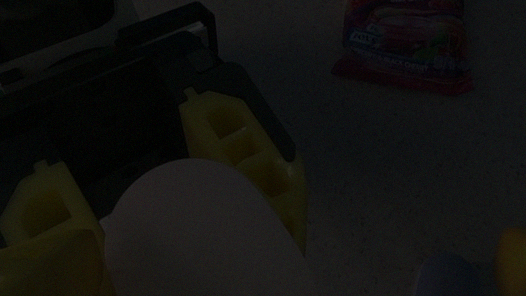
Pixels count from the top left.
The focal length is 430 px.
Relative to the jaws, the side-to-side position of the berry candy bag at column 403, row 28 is 102 mm to the right.
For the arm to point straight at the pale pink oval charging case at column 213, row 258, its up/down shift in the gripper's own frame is 3 mm down.
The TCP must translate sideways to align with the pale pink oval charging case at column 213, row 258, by 19 mm to the left.
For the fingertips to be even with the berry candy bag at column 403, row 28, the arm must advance 312 mm.
